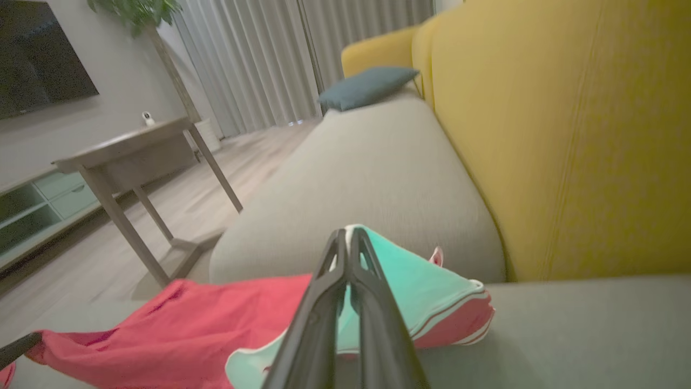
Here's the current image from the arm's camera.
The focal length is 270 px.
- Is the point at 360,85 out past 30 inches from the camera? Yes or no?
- Yes.
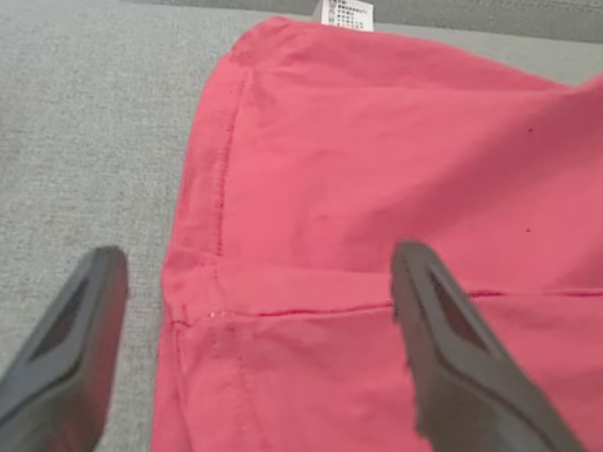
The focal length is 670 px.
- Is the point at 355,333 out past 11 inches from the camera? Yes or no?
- No.
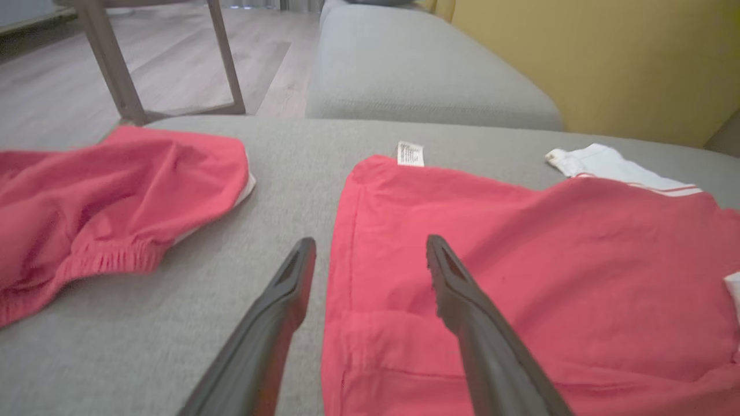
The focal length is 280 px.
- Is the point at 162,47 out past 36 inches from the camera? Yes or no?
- Yes.
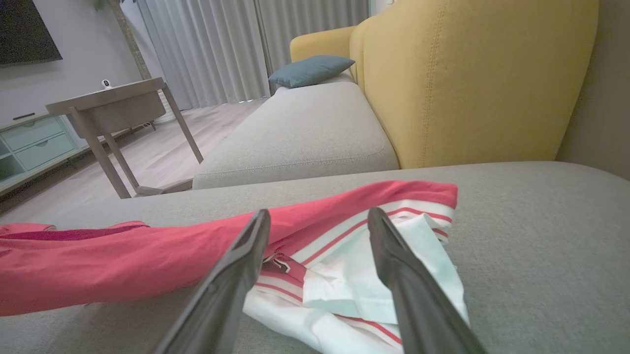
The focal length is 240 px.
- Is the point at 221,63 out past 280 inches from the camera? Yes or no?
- No.
